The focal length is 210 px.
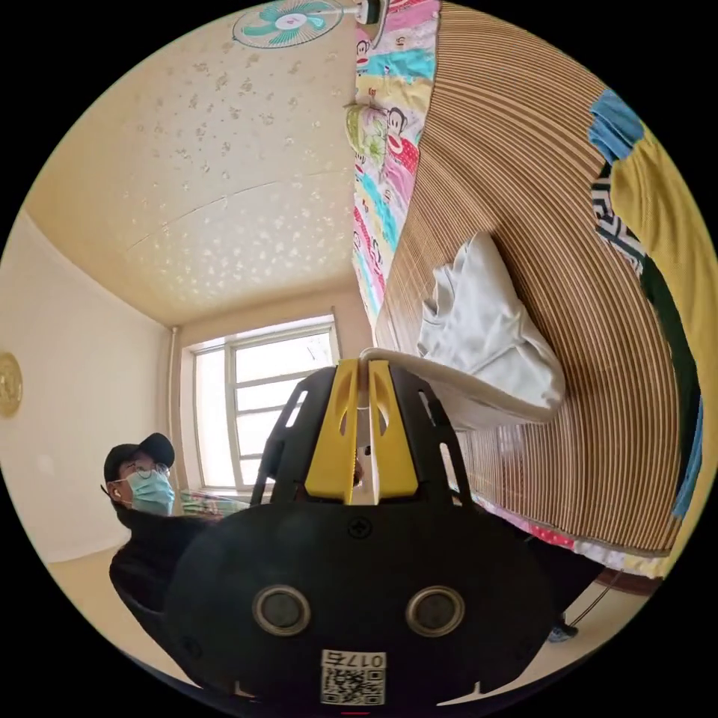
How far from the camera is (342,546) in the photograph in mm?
41

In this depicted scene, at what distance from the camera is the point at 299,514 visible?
47 millimetres

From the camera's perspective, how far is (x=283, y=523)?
45 mm

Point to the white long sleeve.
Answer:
(485, 337)

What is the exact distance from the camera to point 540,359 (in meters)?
0.258

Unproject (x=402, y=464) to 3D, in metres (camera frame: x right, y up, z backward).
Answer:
(0.016, -0.033, -0.067)

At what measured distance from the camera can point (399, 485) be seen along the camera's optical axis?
2.41 inches

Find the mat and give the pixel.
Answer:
(539, 194)

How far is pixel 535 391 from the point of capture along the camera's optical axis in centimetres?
27.5

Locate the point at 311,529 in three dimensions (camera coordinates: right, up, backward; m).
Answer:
(-0.011, -0.041, -0.044)

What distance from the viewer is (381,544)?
1.62 inches

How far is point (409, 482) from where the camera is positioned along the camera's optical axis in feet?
0.203

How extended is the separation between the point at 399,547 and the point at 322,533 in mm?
19

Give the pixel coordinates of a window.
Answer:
(262, 403)
